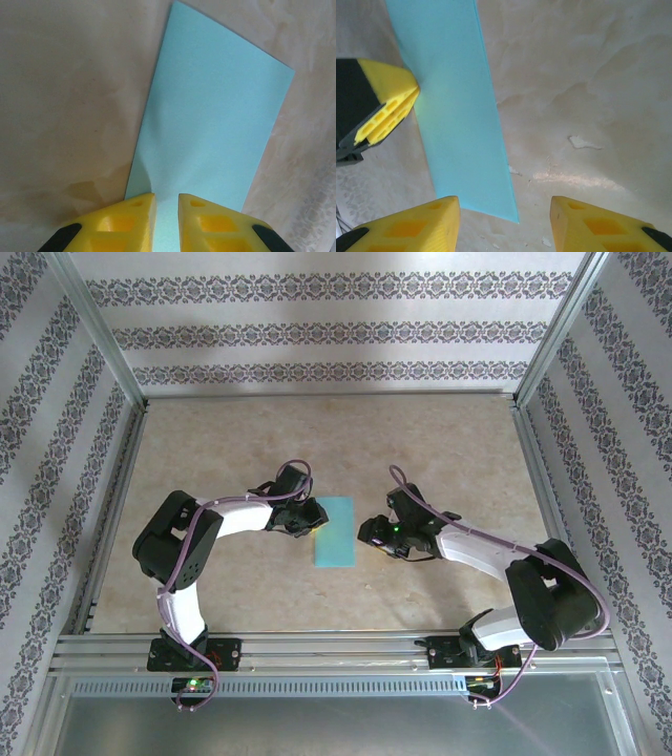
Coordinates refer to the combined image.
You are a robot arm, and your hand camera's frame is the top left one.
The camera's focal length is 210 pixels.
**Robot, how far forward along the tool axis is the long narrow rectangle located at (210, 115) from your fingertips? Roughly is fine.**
Along the gripper's pointing direction, the long narrow rectangle located at (210, 115) lies ahead of the fingertips by 2 cm.

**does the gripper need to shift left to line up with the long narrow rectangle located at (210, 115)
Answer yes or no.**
no

